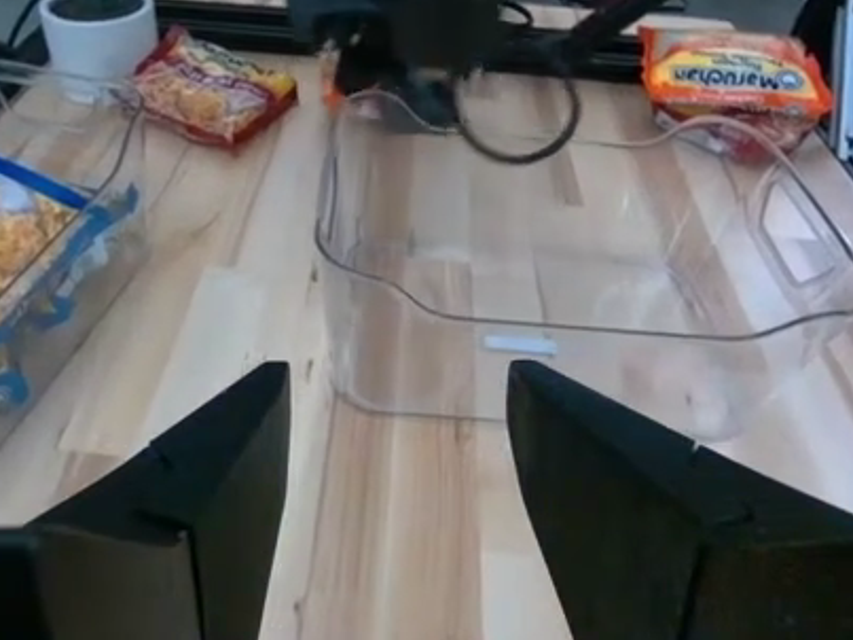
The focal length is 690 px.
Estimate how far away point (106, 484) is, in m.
0.07
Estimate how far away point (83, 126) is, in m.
0.59
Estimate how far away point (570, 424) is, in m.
0.08
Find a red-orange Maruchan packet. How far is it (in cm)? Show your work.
Location: (212, 94)
Opposite edges: (140, 64), (271, 120)
Size in pixels = √((271 - 140)² + (120 - 64)²) = 142 px
Physical size ≈ 12.9 cm
Depth = focal length · physical size / size in pixels = 690 · 12.9 / 142 = 62.7 cm
